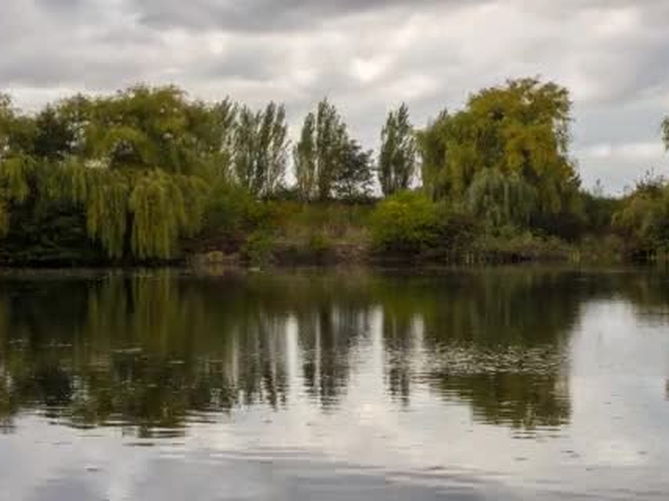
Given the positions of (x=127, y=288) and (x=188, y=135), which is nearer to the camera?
(x=127, y=288)

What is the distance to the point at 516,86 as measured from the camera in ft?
236

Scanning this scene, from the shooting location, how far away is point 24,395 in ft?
54.0

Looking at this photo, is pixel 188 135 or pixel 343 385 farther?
pixel 188 135

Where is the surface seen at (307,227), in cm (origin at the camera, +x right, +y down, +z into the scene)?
(-154, -131, 7198)

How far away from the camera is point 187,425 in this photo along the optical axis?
45.7ft

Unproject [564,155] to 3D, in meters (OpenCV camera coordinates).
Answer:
(13.19, -5.43, 71.05)

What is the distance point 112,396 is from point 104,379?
5.68 feet

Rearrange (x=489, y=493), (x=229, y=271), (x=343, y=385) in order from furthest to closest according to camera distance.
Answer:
1. (x=229, y=271)
2. (x=343, y=385)
3. (x=489, y=493)

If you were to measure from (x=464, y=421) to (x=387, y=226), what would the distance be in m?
55.4

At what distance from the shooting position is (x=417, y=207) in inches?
2696

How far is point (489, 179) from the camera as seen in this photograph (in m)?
67.8

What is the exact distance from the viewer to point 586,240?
72.3m

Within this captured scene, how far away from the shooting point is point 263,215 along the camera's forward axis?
72.1 metres

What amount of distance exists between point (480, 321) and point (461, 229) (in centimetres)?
4057

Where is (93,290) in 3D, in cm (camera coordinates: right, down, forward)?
(-793, 131, 4114)

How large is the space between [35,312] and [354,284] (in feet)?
56.5

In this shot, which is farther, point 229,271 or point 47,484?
point 229,271

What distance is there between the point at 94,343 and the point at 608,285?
978 inches

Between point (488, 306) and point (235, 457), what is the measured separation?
21686mm

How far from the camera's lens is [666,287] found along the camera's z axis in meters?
41.8

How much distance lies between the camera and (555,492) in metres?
10.4

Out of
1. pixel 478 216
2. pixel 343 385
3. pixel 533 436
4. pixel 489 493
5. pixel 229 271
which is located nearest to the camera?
pixel 489 493
